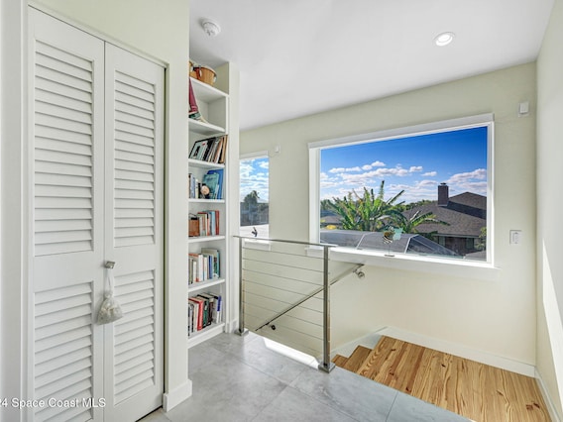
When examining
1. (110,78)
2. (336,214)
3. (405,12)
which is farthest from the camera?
(336,214)

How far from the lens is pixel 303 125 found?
341 cm

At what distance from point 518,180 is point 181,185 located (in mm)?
2651

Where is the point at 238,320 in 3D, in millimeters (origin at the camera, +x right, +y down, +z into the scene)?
(-404, 1035, 2439)

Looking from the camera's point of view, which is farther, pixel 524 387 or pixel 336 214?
pixel 336 214

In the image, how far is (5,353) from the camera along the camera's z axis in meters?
0.97

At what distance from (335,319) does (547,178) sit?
2.42 metres

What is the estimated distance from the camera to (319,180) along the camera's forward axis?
3.41 metres

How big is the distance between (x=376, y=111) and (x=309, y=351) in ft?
9.86

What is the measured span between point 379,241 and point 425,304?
79 cm

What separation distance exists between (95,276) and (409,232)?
2767 millimetres

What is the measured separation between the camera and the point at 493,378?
206 centimetres

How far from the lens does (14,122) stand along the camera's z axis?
98 centimetres

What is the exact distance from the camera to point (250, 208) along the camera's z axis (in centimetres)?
409

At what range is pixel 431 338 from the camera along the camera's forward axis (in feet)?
8.13

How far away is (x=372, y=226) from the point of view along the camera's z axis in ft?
9.93

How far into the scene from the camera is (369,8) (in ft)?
5.05

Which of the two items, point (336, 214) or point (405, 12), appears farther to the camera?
point (336, 214)

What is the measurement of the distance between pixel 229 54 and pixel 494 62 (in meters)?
2.18

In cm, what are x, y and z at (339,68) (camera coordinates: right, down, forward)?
(51, -124, 222)

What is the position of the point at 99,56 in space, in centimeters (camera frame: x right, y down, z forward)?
(-84, -72, 121)

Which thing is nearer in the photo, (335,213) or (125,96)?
(125,96)

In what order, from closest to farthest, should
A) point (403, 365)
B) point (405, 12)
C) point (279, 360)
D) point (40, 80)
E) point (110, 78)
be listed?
point (40, 80), point (110, 78), point (405, 12), point (279, 360), point (403, 365)
